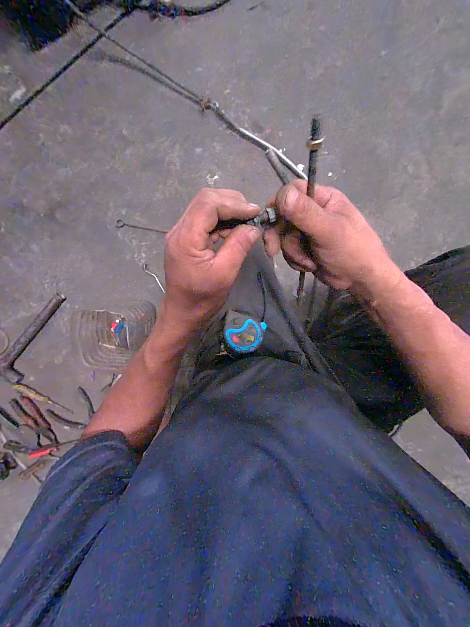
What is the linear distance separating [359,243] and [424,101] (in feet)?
2.50

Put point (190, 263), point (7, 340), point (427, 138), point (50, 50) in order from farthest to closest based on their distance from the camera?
1. point (7, 340)
2. point (427, 138)
3. point (50, 50)
4. point (190, 263)

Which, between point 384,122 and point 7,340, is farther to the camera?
point 7,340

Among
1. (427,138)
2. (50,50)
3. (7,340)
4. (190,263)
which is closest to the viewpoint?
(190,263)

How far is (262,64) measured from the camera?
61.4cm

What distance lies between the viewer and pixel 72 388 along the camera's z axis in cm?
75.1

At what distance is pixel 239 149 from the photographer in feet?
2.10

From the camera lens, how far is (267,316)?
479mm

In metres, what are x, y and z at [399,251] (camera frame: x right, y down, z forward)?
(0.513, -0.193, 0.730)

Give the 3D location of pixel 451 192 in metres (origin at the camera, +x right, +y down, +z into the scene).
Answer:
(0.649, -0.361, 0.700)

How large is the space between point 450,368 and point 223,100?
2.565 ft

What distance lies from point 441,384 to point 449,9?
93.1 cm

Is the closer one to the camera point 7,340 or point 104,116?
point 104,116

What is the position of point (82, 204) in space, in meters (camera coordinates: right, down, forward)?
(-0.431, -0.308, 0.662)

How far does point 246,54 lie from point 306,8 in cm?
18.4

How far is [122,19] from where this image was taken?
1.838 ft

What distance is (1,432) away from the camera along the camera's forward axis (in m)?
0.76

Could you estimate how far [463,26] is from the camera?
0.58 m

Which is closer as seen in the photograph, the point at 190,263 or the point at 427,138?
the point at 190,263

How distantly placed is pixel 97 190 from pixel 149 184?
0.480 feet

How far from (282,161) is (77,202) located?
0.59m

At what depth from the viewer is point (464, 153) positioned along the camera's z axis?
0.68m

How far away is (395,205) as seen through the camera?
0.70 meters
